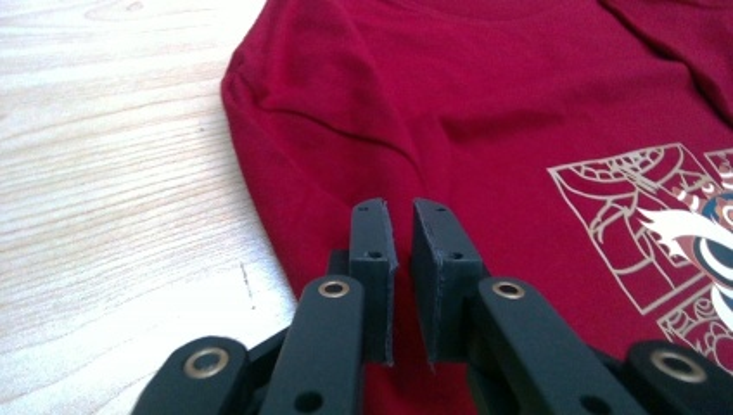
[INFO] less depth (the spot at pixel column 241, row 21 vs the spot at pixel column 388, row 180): spot at pixel column 388, row 180
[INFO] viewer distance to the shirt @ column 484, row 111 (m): 0.19
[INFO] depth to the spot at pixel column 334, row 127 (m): 0.17
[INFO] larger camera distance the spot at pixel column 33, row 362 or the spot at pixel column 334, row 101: spot at pixel column 334, row 101
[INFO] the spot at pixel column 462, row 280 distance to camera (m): 0.08
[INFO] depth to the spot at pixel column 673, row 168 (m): 0.19
